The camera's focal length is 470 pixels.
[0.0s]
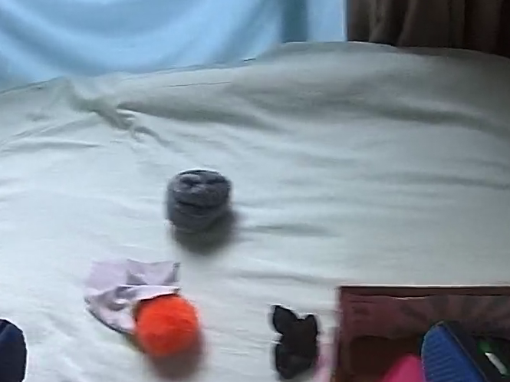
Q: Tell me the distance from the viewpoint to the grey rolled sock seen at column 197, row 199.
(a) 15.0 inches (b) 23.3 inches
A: b
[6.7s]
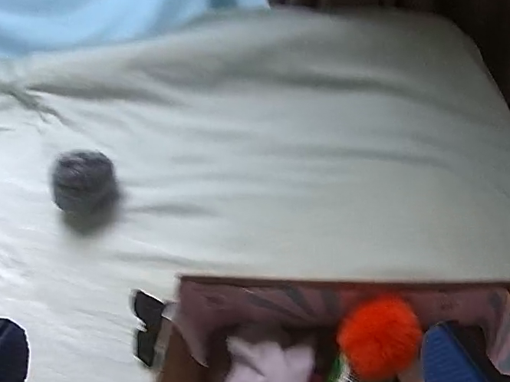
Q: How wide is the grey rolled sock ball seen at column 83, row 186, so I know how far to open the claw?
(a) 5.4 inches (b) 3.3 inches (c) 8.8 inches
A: b
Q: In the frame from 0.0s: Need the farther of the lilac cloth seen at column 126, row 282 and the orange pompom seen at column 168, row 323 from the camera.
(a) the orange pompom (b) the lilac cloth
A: b
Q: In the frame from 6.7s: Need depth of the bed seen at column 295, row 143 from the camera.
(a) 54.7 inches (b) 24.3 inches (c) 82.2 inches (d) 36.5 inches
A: b
